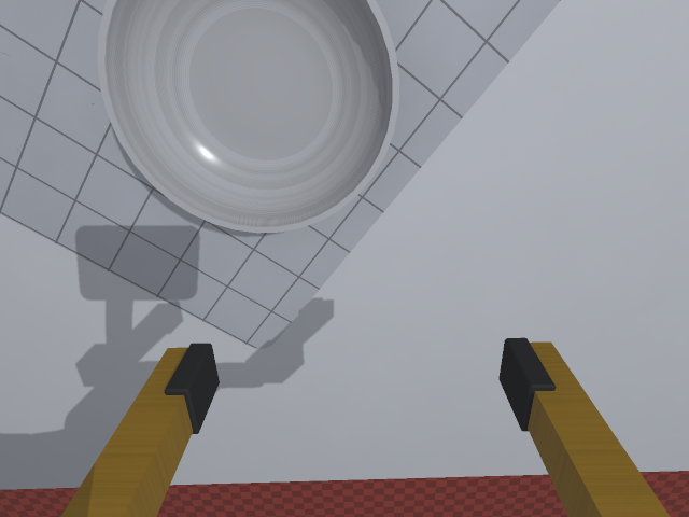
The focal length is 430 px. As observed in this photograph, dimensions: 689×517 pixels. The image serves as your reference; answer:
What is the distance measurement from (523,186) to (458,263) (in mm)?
57

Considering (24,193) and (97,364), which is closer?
(24,193)

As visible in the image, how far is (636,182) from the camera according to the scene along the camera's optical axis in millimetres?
237

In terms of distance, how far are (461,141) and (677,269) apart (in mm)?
161

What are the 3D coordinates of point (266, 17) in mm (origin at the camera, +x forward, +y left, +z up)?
(194, 35, 108)

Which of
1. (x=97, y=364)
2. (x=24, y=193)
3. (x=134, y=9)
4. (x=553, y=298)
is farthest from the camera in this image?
(x=97, y=364)

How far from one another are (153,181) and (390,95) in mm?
116

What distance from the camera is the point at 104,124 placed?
0.221 m

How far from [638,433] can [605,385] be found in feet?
0.213

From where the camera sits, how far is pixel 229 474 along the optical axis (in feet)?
1.169

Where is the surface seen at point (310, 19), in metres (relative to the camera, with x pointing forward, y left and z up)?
(0.193, 0.015, 0.106)

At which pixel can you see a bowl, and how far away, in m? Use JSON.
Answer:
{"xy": [251, 103], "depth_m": 0.212}

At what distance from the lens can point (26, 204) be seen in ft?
0.792

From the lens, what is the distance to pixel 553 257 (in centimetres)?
25.9

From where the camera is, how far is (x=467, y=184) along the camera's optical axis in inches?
9.33

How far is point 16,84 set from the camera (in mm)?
212

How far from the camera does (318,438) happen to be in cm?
33.6

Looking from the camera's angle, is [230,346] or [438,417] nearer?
[230,346]
